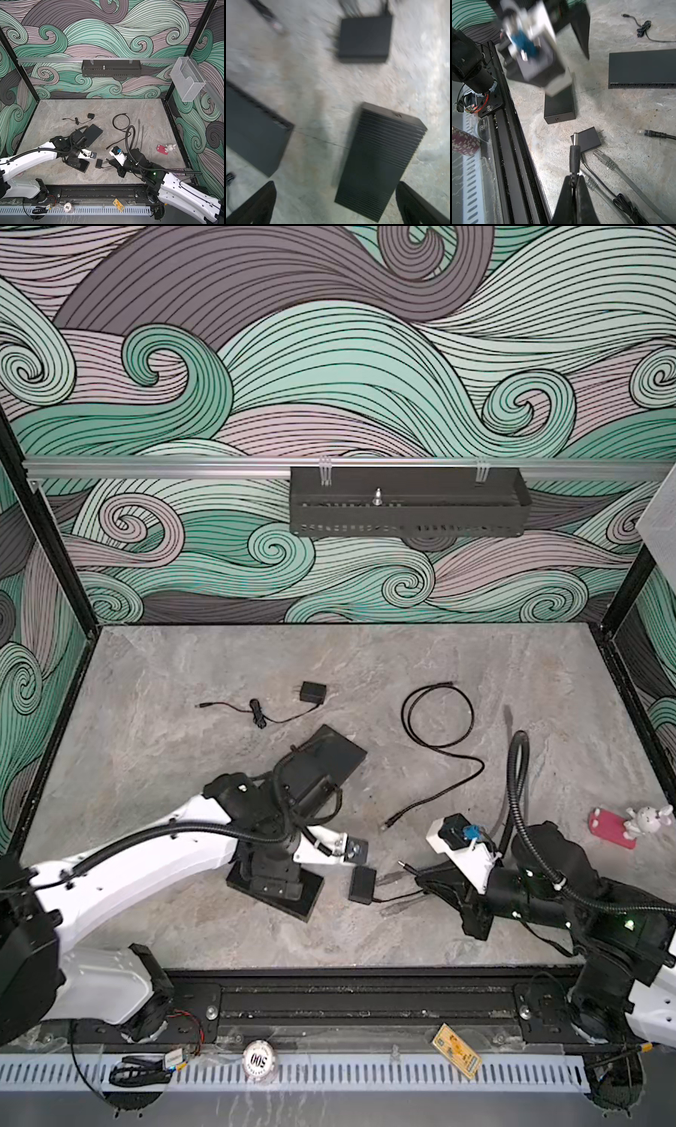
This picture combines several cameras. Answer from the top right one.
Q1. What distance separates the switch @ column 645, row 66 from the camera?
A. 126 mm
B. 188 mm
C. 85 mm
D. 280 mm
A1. D

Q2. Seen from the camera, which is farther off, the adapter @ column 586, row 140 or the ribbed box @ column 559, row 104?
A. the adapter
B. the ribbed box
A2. B

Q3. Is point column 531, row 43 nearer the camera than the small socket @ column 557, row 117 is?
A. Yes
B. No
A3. A

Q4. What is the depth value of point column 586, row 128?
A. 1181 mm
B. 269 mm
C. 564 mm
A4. B

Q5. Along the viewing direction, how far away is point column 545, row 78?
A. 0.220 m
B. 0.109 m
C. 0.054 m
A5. B

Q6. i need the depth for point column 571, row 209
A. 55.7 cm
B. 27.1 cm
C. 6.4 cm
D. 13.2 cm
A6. C

